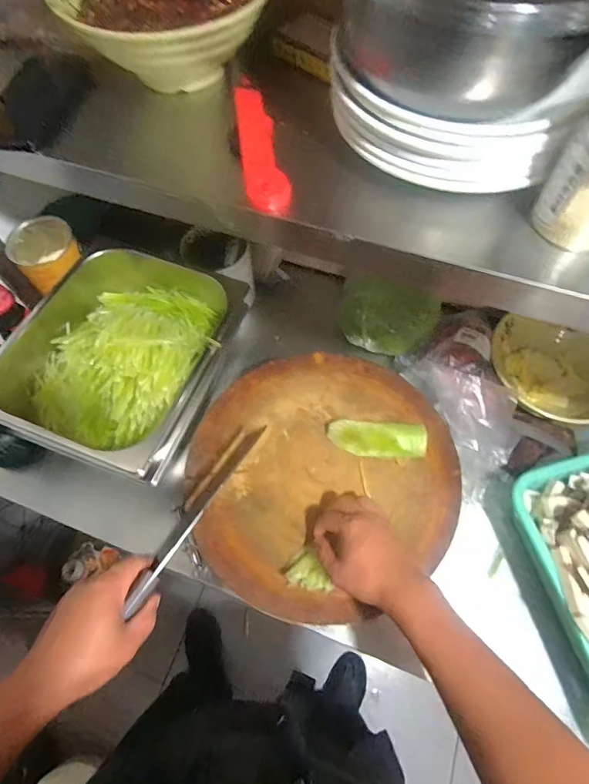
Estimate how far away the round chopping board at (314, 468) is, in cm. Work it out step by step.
Edge pixels: (184, 479), (461, 479)
Physical size ~ 37.4 cm
Apparent size = 461 - 184 = 277 px
Focal length ~ 430 px
Depth = focal length * physical size / apparent size = 430 * 37.4 / 277 = 58.1 cm
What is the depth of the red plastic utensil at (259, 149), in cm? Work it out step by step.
Edge pixels: (241, 82), (280, 218)
Physical size ~ 13.3 cm
Apparent size = sqrt((280 - 241)**2 + (218 - 82)**2) = 141 px
Depth = focal length * physical size / apparent size = 430 * 13.3 / 141 = 40.6 cm
